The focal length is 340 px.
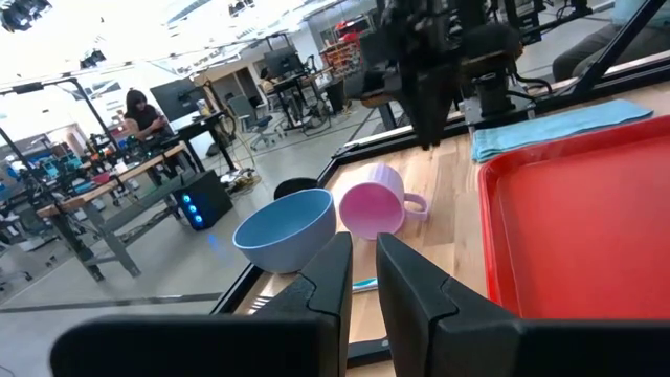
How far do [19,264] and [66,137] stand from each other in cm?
155.2

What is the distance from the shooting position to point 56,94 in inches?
159.21

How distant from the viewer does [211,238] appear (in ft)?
10.58

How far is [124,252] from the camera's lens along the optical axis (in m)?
3.14

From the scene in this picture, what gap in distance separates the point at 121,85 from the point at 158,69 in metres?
0.55

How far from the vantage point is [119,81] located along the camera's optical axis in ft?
15.52

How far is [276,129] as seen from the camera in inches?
218.75

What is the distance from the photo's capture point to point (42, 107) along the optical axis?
393.5 centimetres

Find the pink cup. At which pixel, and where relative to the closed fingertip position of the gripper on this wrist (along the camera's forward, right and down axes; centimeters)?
[373,207], offset (33.8, 3.7, 0.3)

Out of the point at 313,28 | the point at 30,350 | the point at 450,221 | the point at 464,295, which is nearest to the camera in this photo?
the point at 464,295

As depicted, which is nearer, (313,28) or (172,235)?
(172,235)

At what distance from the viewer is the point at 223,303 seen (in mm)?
439

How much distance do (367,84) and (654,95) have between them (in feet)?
1.65

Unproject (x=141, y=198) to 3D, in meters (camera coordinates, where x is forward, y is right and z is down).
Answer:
(3.429, -1.989, 0.072)

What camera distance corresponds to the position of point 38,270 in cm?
391.2

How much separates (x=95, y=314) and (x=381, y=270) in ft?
10.94

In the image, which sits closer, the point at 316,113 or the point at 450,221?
the point at 450,221

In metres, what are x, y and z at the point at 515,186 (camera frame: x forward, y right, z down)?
(0.447, 0.237, -0.006)
